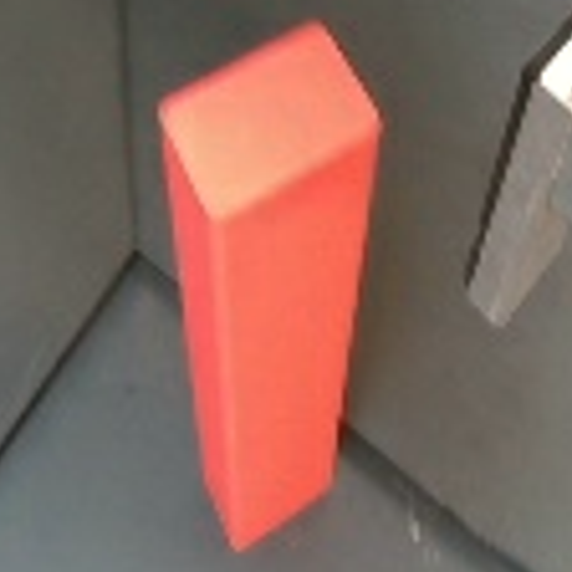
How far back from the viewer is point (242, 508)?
0.846ft

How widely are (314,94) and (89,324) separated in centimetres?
17.6

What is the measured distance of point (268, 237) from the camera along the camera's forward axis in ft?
0.553

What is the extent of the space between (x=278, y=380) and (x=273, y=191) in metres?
0.063

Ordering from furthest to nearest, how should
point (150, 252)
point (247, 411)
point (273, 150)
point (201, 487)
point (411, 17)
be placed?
point (150, 252)
point (201, 487)
point (411, 17)
point (247, 411)
point (273, 150)

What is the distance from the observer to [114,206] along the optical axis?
1.028ft

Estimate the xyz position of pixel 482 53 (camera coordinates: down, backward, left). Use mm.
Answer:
(-58, -264, -65)

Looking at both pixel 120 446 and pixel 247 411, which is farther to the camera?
pixel 120 446

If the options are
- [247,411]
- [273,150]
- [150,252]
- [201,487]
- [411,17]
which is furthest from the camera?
[150,252]

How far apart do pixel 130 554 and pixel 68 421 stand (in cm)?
4.6

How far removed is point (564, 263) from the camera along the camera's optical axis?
0.260m

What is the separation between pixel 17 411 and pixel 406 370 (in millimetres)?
140

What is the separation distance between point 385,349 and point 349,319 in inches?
2.89

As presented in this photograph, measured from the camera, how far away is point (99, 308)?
0.320 meters

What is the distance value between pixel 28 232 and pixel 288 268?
0.480 ft

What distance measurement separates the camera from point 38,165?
292 mm

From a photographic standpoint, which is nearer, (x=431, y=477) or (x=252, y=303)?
(x=252, y=303)

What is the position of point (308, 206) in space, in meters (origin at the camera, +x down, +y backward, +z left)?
(-0.013, -0.169, -0.005)

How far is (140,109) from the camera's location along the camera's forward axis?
0.314 m

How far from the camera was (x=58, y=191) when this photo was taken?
11.73 inches

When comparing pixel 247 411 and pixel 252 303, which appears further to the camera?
pixel 247 411

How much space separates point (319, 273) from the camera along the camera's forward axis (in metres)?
0.189

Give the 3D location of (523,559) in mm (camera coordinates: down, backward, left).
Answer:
(69, -274, -80)
